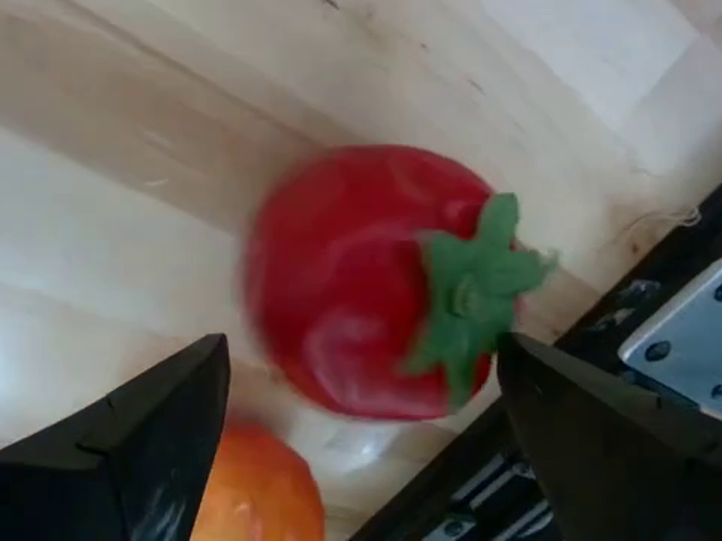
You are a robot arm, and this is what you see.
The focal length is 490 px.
Which is at less depth: the point at (15,262) or the red tomato at (381,286)? red tomato at (381,286)
hey which is further back, the point at (95,406) or the orange pepper at (253,489) orange pepper at (253,489)
Which is the closer of the two, the point at (694,102) or the point at (473,427)? point at (694,102)
Which is farther from the spot the photo was taken from, the point at (474,223) or the point at (160,495)? point at (474,223)
